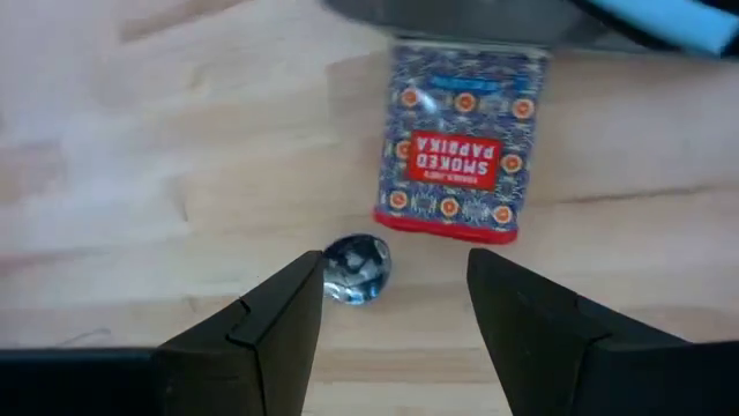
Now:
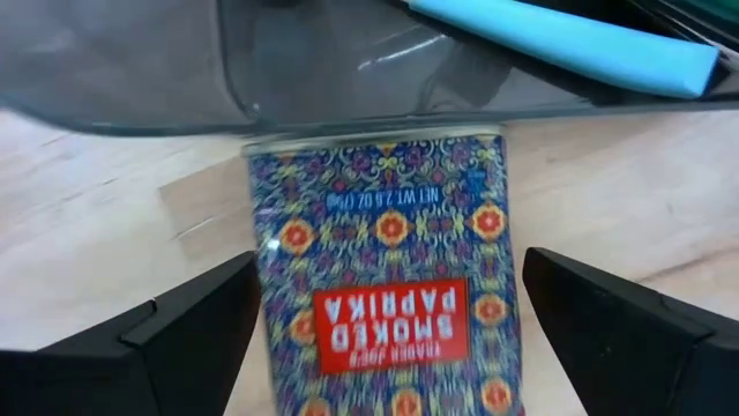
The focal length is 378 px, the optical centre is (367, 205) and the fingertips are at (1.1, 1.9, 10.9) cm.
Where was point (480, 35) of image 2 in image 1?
out of view
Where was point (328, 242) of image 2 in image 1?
[427, 103]
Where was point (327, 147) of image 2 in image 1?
[439, 47]
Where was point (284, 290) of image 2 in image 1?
[397, 126]
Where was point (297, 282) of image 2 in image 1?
[405, 123]
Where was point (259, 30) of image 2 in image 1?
out of view
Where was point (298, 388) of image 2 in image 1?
[392, 182]
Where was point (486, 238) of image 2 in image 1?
[519, 119]
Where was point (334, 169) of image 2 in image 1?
[441, 61]
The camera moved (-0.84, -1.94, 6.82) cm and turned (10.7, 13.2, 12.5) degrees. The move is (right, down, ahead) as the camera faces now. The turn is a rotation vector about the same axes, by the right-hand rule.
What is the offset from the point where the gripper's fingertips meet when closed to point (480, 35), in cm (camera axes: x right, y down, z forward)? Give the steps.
Match in image 1: out of view, so can't triangulate
Depth ≈ 11.5 cm
Right of the camera = (x - centre x) * depth / focal length = (480 - 367) * 11.5 / 378 = 3.4 cm
Down from the camera = (y - centre y) * depth / focal length = (35 - 205) * 11.5 / 378 = -5.2 cm
Offset = (right, down, depth) - fingertips = (3.4, -5.2, 11.5) - (1.1, 1.9, 10.9) = (2.3, -7.1, 0.6) cm
Between the fingers? no
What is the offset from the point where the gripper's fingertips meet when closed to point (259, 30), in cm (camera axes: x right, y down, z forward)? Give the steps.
Match in image 1: out of view, so can't triangulate
Depth ≈ 11.5 cm
Right of the camera = (x - centre x) * depth / focal length = (259 - 367) * 11.5 / 378 = -3.3 cm
Down from the camera = (y - centre y) * depth / focal length = (30 - 205) * 11.5 / 378 = -5.3 cm
Offset = (right, down, depth) - fingertips = (-3.3, -5.3, 11.5) - (1.1, 1.9, 10.9) = (-4.4, -7.2, 0.6) cm
Between the fingers? no
